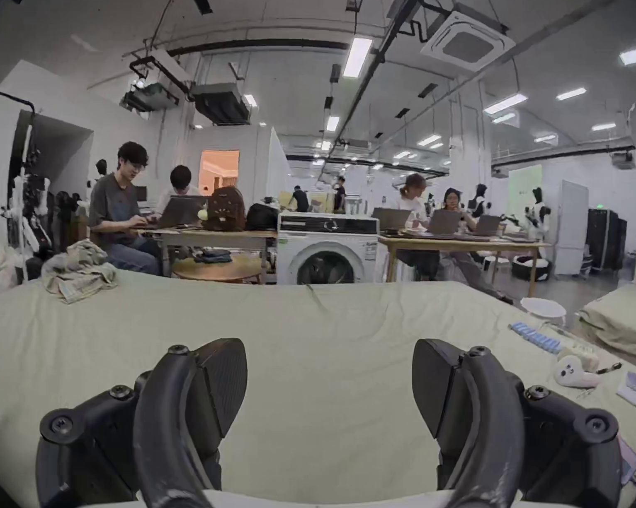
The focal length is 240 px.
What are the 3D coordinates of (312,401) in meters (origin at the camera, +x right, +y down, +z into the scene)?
(-0.012, 0.246, 0.345)

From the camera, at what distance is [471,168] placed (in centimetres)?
526.6

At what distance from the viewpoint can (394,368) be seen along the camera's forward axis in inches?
16.88

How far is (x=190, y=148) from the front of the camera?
5344 millimetres

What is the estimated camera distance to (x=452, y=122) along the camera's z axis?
5444 millimetres

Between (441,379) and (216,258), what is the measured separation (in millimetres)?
1953

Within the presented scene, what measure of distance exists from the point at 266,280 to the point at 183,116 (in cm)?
576.7

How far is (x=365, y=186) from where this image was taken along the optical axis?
7590 millimetres

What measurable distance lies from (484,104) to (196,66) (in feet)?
26.08

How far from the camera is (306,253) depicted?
1341 millimetres

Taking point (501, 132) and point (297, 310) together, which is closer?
point (297, 310)

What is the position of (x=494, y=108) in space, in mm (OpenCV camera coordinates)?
(3818, -3095, 3448)

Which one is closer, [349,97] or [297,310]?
[297,310]

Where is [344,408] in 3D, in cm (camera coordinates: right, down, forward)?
(3.9, 25.1, 32.9)

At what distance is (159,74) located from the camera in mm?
3406

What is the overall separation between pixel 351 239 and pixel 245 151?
17.991 ft

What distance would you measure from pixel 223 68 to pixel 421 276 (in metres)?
6.88

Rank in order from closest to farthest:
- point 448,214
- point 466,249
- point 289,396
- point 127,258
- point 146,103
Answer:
point 289,396 < point 127,258 < point 466,249 < point 448,214 < point 146,103

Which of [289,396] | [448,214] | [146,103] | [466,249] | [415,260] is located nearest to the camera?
[289,396]

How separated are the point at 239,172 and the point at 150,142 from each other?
2588mm

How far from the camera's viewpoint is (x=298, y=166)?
755.1 cm

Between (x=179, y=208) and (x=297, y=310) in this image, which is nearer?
(x=297, y=310)

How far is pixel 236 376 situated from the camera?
80mm
